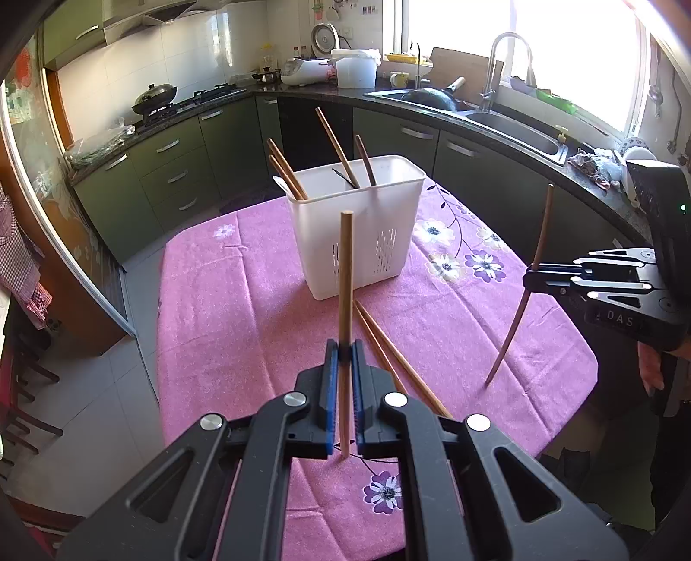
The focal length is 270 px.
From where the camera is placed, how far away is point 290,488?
204 mm

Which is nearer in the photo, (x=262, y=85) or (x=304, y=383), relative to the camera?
(x=304, y=383)

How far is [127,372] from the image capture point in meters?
0.962

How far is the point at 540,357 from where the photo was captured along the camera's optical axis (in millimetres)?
280

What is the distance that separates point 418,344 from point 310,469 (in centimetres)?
19.0

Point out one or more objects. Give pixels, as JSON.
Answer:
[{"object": "light chopstick", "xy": [344, 276]}, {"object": "white utensil holder", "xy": [359, 242]}]

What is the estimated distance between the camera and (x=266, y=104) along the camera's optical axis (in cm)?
132.1

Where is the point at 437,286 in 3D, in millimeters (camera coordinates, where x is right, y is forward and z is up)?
(135, 363, -5)

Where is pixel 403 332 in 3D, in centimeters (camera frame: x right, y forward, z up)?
(7.5, 32.0, -6.1)

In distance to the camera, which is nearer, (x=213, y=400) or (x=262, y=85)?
(x=213, y=400)

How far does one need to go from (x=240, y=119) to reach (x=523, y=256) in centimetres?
173.3

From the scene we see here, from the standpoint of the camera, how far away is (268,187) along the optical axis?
1.868 meters

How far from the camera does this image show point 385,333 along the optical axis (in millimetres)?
319

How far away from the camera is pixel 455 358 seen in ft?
0.960

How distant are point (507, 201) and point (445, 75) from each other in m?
0.818

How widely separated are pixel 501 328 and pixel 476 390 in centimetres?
10.1

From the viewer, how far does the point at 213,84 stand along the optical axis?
4.827 feet

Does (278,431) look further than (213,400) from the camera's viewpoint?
No
